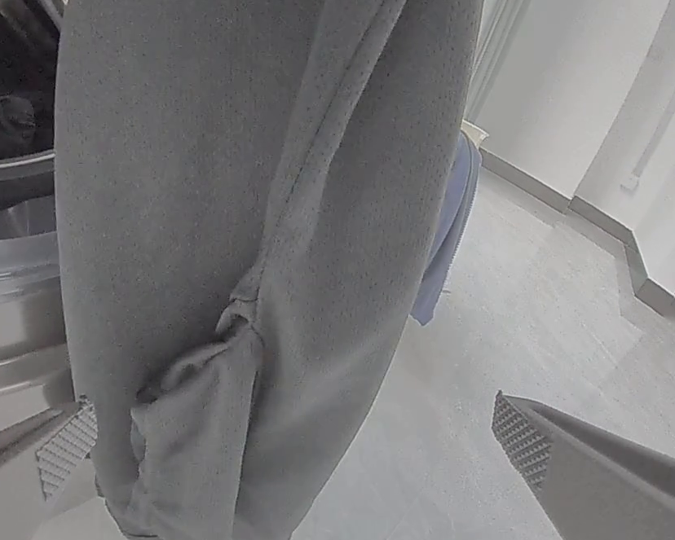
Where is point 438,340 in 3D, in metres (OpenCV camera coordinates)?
(0.178, 0.127, 0.756)

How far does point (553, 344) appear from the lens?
937 millimetres

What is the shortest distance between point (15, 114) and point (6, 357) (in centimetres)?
16.3

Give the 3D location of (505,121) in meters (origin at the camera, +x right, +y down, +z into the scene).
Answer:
(0.921, -0.769, 2.133)

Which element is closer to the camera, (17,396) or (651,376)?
(17,396)

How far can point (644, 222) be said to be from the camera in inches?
78.40

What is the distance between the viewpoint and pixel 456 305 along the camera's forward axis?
35.40 inches

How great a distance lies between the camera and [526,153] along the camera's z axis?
83.90 inches

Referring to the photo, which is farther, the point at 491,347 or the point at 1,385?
the point at 491,347

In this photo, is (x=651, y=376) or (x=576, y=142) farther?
(x=576, y=142)

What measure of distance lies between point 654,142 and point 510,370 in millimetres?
1949

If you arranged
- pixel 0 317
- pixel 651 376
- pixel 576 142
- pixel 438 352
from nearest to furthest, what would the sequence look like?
pixel 0 317, pixel 438 352, pixel 651 376, pixel 576 142

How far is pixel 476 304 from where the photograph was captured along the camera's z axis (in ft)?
3.09

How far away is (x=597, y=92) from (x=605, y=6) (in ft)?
1.41

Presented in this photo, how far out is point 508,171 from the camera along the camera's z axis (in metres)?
2.22

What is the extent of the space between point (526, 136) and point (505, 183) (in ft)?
0.91

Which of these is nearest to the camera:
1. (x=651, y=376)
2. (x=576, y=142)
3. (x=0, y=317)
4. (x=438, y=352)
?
(x=0, y=317)

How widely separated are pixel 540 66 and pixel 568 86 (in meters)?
0.18

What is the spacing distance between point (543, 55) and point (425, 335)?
1.88 metres

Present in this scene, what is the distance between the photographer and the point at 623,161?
6.652ft

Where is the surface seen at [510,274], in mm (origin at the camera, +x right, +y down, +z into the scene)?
(489, 23, 1177)

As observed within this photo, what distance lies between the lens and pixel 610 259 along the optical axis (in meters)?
1.79

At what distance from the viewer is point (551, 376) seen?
81.7 centimetres
